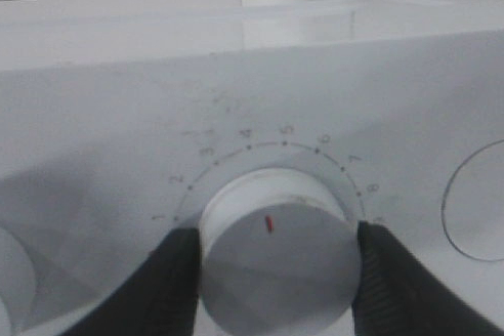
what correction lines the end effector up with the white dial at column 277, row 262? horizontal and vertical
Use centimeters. 0.0 cm to the right; 0.7 cm up
